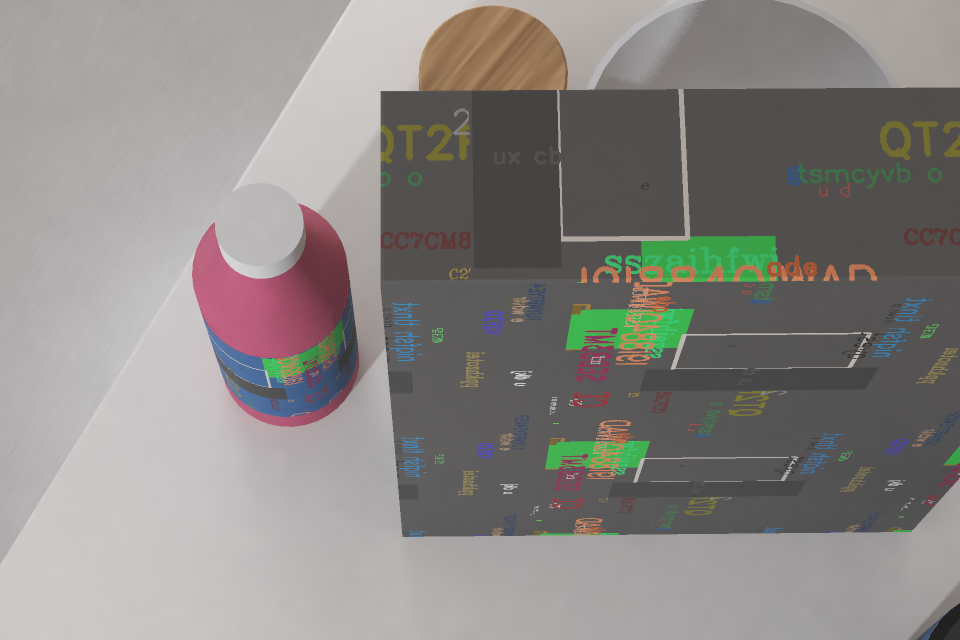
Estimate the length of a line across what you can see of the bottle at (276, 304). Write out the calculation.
Real span: about 5.4 cm
Edge pixels: (206, 328), (349, 280)
Span in pixels = sqrt((349 - 206)^2 + (328 - 280)^2) = 151 px
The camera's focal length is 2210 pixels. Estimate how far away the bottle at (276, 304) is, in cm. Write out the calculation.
Distance from the camera = focal length * real span / span in pixels = 2210 * 5.4 / 151 = 79.0 cm
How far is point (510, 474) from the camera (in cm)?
78.1
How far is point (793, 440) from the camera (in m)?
0.742
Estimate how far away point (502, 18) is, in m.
0.899
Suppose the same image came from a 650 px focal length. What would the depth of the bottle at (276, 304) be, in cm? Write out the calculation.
Distance from the camera = focal length * real span / span in pixels = 650 * 5.4 / 151 = 23.2 cm
